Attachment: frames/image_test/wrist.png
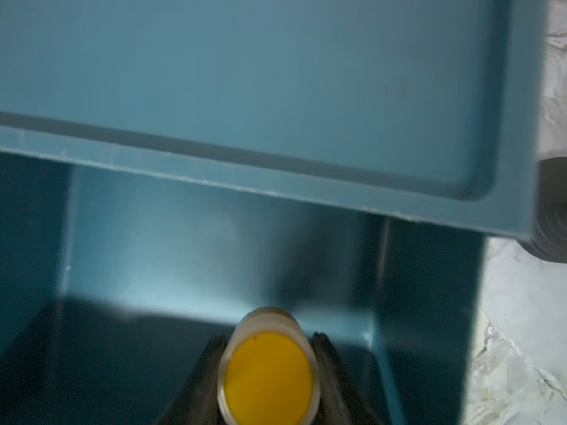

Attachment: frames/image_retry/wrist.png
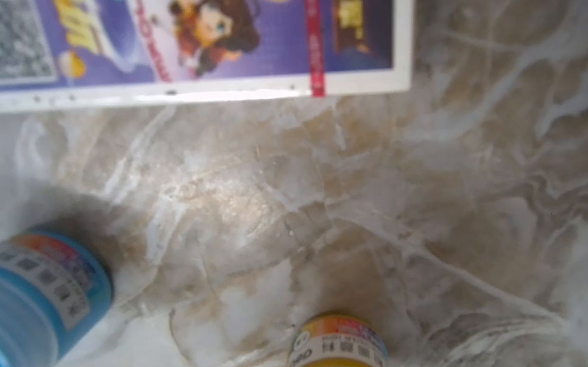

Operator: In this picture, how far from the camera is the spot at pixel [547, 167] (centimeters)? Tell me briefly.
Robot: Looks like 7.8 cm.
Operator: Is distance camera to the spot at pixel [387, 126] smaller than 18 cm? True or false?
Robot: True
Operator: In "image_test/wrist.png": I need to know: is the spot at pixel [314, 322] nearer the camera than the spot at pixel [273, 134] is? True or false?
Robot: False
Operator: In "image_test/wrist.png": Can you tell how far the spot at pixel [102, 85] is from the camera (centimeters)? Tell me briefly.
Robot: Looks like 6.2 cm.
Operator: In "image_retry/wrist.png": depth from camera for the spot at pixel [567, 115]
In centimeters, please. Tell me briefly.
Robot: 7.4 cm.
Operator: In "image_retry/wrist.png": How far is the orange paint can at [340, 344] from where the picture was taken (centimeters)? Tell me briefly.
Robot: Maybe 8.6 cm.
